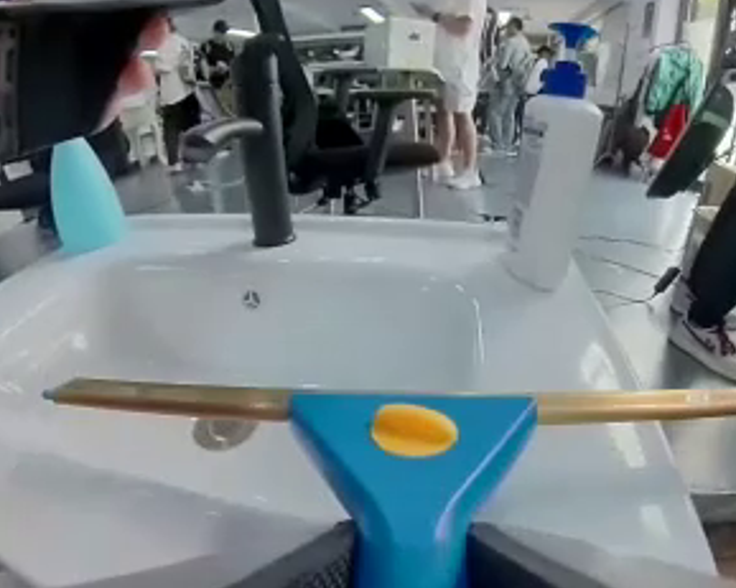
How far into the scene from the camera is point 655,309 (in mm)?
1316

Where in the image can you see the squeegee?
(413, 439)

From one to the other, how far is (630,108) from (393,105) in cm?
457.6

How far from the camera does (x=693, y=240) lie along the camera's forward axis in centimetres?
127.0

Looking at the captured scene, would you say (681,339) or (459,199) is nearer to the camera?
(681,339)

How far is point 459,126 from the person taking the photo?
2.79m

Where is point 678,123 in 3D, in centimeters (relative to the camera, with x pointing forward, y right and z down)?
(318.5, 319.4, -189.8)

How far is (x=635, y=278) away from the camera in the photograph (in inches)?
60.01

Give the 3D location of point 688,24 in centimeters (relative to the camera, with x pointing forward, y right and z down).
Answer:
(320.7, 364.5, -334.4)

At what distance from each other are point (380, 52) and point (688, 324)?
6.595 ft

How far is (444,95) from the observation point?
102.78 inches

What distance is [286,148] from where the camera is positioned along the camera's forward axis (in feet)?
4.08

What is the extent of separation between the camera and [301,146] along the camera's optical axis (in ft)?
4.01

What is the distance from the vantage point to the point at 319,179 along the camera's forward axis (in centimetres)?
132.7

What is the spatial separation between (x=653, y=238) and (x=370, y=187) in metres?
1.87

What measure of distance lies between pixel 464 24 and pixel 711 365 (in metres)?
2.44
